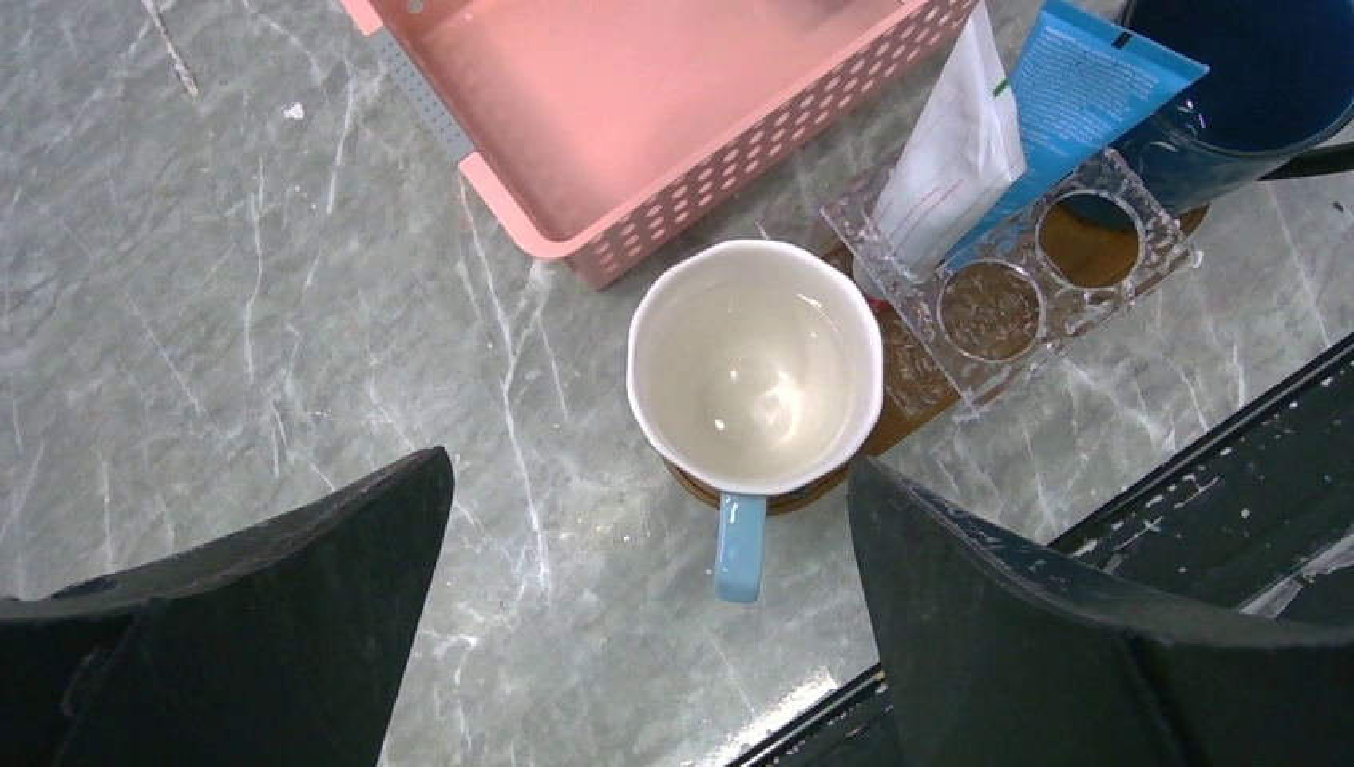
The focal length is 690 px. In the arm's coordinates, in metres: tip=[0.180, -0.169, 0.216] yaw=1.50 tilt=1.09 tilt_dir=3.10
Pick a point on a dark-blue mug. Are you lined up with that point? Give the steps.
Dark-blue mug: at (1238, 107)
Going straight down, the gripper lands at: (683, 503)
Gap right in the image ~ 0.245 m
Gap up in the image ~ 0.172 m
Image right, in the arm's axes = (cos(yaw), sin(yaw)) = (cos(1.50), sin(1.50)) = (0.071, 0.997)
Image up, in the arm's axes = (-sin(yaw), cos(yaw)) = (-0.997, 0.071)
Move = gap right * image right + gap up * image up = 0.245 * (0.071, 0.997) + 0.172 * (-0.997, 0.071) = (-0.154, 0.256) m
Target = tip + move = (0.180, -0.169) + (-0.154, 0.256) = (0.026, 0.087) m
Length of the move = sqrt((-0.154)**2 + 0.256**2) = 0.299 m
Lined up (within 0.02 m)? 0.299 >= 0.02, so no
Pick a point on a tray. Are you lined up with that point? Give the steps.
Tray: at (613, 107)
Going straight down, the gripper lands at: (683, 503)
Gap right in the image ~ -0.041 m
Gap up in the image ~ 0.219 m
Image right, in the arm's axes = (cos(yaw), sin(yaw)) = (cos(1.50), sin(1.50)) = (0.071, 0.997)
Image up, in the arm's axes = (-sin(yaw), cos(yaw)) = (-0.997, 0.071)
Move = gap right * image right + gap up * image up = -0.041 * (0.071, 0.997) + 0.219 * (-0.997, 0.071) = (-0.221, -0.025) m
Target = tip + move = (0.180, -0.169) + (-0.221, -0.025) = (-0.041, -0.194) m
Length of the move = sqrt((-0.221)**2 + (-0.025)**2) = 0.222 m
Lined up (within 0.02 m)? 0.222 >= 0.02, so no
